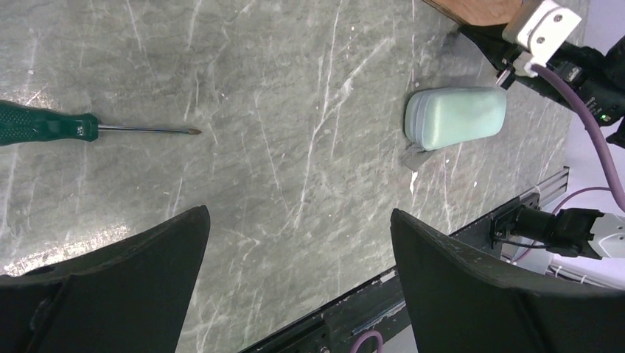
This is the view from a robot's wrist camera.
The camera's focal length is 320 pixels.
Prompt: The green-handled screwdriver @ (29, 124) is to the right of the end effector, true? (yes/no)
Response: no

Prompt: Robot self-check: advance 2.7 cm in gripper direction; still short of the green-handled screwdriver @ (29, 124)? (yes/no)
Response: yes

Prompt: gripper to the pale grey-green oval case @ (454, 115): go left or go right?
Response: I'd say right.

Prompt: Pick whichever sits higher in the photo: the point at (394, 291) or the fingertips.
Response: In the photo, the fingertips appear higher than the point at (394, 291).

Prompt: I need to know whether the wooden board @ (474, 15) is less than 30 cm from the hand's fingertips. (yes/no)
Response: no

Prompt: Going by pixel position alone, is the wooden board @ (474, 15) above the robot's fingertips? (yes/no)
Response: Yes.

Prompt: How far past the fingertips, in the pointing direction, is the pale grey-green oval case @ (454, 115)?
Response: Approximately 23.1 cm.

